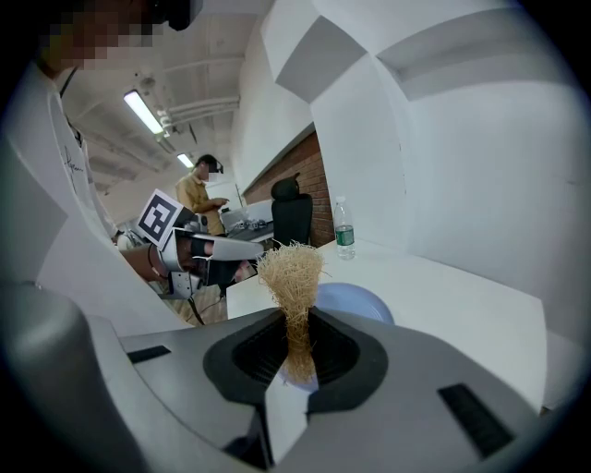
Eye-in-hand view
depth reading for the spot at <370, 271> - 39.9 cm
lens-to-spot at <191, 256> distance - 17.4 cm
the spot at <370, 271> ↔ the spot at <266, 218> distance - 130.4 cm
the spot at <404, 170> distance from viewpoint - 35.0 cm
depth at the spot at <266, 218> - 152.2 cm
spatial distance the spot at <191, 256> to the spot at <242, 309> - 26.4 cm
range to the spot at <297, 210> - 89.4 cm
